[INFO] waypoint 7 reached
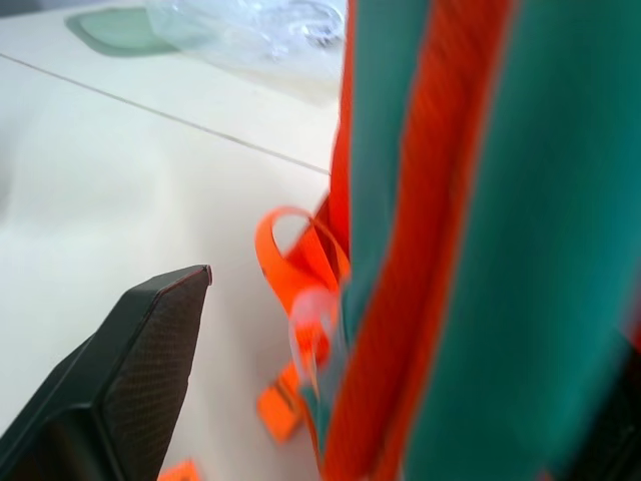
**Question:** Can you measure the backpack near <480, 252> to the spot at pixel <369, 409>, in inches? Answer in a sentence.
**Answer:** The spot at pixel <369, 409> lies at a distance from the backpack near <480, 252> of about 1.3 inches.

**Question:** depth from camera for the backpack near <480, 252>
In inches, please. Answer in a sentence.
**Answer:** The backpack near <480, 252> sits 2.2 inches from the camera.

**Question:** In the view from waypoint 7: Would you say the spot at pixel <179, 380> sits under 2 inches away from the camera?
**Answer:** no

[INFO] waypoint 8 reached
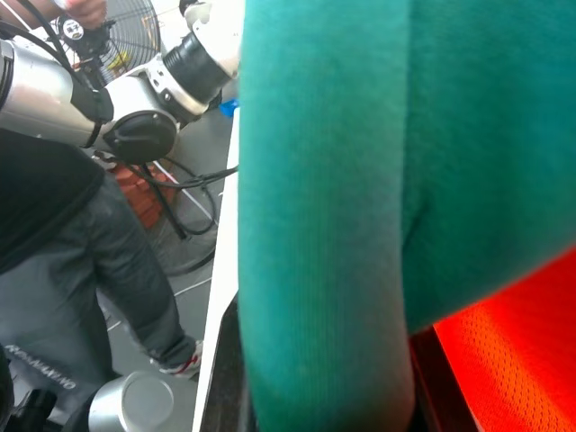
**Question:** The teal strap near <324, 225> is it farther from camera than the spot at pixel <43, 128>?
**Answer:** no

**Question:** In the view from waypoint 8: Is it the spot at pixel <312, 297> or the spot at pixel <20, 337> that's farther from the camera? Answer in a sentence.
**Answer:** Of the spot at pixel <312, 297> and the spot at pixel <20, 337>, the one with the larger depth is the spot at pixel <20, 337>.

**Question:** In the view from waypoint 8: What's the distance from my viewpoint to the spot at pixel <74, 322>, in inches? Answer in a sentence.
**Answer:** The estimated depth of the spot at pixel <74, 322> from the camera is 24.6 inches.

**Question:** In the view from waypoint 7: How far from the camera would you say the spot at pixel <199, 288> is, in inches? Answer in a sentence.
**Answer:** The camera is separated from the spot at pixel <199, 288> by 3.6 inches.

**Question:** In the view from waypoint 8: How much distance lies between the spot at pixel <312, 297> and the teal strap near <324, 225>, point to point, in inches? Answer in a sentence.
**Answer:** The direct distance between the spot at pixel <312, 297> and the teal strap near <324, 225> works out to 0.4 inches.

